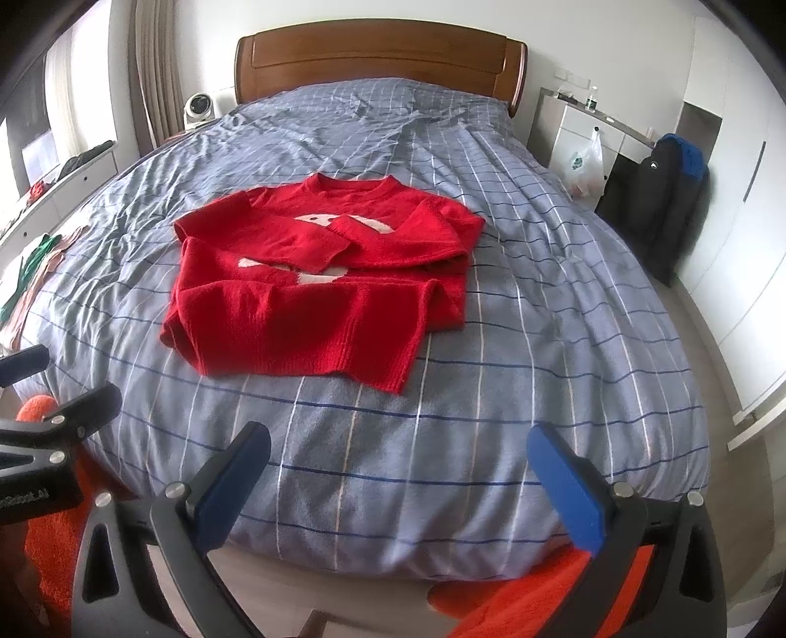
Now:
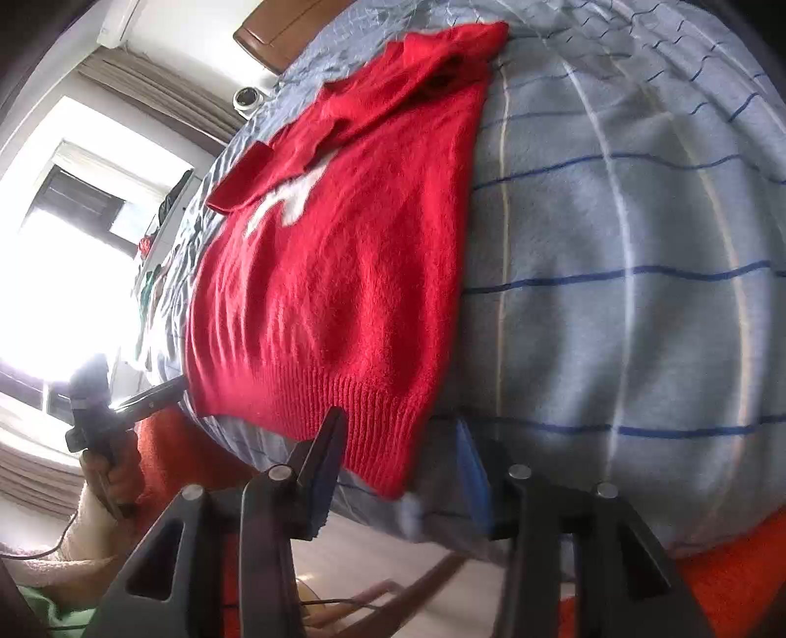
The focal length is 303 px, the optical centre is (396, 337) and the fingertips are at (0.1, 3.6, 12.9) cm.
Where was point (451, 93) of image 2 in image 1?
[444, 275]
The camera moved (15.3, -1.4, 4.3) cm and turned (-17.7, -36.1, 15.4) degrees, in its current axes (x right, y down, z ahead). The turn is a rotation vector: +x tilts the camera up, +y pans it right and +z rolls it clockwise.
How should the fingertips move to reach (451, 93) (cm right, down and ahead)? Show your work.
Match in image 1: (444, 275)
Lens distortion: significant, but it mostly cancels in the depth
Corrected for the turn = (444, 275) rotated by (17.7, 36.1, -15.4) degrees = (679, 60)
Parallax in x = 679 − 451 = 228 px
Pixels from centre = 679 − 396 = 283 px
Depth = (focal length × move right − pixels from centre × move ahead) / parallax = (303 × 15.3 − 283 × 4.3) / 228 = (4635.9 − 1216.9) / 228 = 3419 / 228 = 15.0 cm
Right of the camera ≈ 3.7 cm
Down from the camera ≈ -16.3 cm
Offset = (right, down, depth) − fingertips = (3.7, -16.3, 15.0) − (0.1, 3.6, 12.9) = (3.6, -19.9, 2.1) cm
Would closing now pinch that exact spot? no
